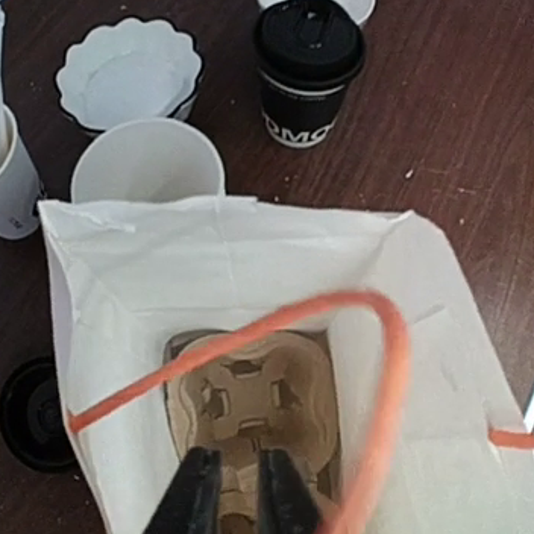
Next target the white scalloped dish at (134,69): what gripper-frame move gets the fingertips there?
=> left 105 mm, up 9 mm and forward 437 mm
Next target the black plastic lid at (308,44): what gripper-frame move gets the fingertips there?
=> right 49 mm, up 46 mm and forward 308 mm
